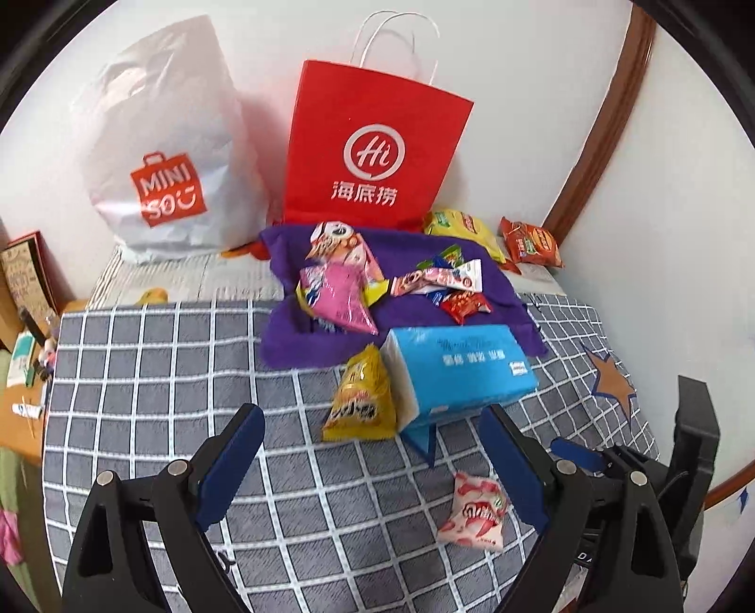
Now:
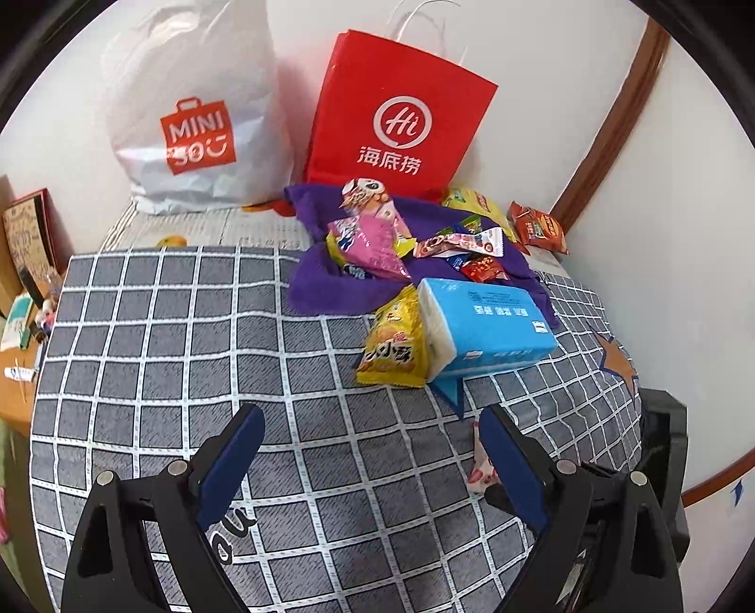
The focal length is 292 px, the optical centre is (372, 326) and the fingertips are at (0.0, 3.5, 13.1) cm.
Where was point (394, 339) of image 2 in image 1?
[357, 398]
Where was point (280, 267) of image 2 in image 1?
[253, 321]
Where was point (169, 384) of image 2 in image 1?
[157, 441]
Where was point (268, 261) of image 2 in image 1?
[242, 316]
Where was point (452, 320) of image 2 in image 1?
[417, 377]
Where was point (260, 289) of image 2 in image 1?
[234, 347]
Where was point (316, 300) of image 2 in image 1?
[287, 356]
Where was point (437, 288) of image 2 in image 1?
[404, 340]
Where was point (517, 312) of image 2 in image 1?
[492, 355]
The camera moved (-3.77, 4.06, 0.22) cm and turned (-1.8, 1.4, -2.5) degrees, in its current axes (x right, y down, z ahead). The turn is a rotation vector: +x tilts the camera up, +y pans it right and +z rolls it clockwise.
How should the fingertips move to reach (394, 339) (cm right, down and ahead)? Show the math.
In image 1: (357, 398)
Lens distortion: small
Corrected for the turn = (357, 398) rotated by (1.8, -1.4, 2.5) degrees = (347, 388)
Shift in y = 388 - 339 = 49 px
Pixels from centre = 388 - 326 = 62 px
Depth = (focal length * move down - pixels from centre * move ahead) / shift = (292 * 4.06 - 62 * 0.22) / 49 = (1185.52 - 13.64) / 49 = 1171.88 / 49 = 23.9 cm
Right of the camera = (x - centre x) * depth / focal length = (394 - 372) * 23.9 / 292 = 1.8 cm
Down from the camera = (y - centre y) * depth / focal length = (339 - 326) * 23.9 / 292 = 1.1 cm
Offset = (right, down, depth) - fingertips = (1.8, 1.1, 23.9) - (0.0, 3.5, 13.1) = (1.8, -2.4, 10.8) cm
Between the fingers? no
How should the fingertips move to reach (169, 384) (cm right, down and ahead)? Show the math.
In image 1: (157, 441)
Lens distortion: too large to triangulate
Depth by eye ≈ 18.4 cm
Right of the camera ≈ -15.9 cm
Down from the camera ≈ 4.5 cm
Offset = (right, down, depth) - fingertips = (-15.9, 4.5, 18.4) - (0.0, 3.5, 13.1) = (-15.9, 1.0, 5.3) cm
Between the fingers? no
